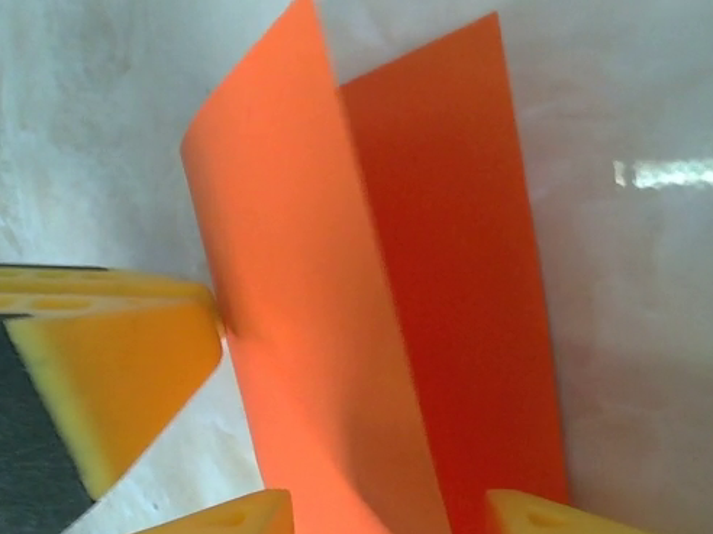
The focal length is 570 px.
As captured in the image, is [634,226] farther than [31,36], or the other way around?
[31,36]

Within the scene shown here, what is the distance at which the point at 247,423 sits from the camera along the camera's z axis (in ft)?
0.552

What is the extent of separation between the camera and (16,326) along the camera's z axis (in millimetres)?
88

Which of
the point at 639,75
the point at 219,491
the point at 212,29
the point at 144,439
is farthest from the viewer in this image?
the point at 219,491

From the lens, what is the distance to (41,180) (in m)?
0.255

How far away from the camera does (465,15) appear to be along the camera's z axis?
0.092 metres

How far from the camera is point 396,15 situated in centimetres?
10.1

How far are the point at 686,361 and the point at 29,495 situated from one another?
0.101 metres

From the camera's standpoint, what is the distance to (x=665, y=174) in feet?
0.243

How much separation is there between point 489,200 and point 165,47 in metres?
0.108

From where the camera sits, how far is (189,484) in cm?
20.9

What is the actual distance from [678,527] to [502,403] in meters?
0.032

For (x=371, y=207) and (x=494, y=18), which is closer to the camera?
(x=494, y=18)

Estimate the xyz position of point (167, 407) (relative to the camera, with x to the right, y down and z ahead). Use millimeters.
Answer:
(-39, 29, 117)

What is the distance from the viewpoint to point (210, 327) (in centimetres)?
14.5

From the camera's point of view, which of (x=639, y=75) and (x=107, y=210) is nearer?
(x=639, y=75)

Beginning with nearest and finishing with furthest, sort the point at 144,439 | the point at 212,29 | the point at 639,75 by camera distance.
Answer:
the point at 639,75 < the point at 144,439 < the point at 212,29

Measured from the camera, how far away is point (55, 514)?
92mm

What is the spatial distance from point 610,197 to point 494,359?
0.109ft

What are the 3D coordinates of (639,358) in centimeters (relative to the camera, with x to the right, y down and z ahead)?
(4.2, 1.3, 8.1)

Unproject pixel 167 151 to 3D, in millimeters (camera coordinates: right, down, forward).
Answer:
(-54, -33, 169)

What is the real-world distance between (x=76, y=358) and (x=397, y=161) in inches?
2.55
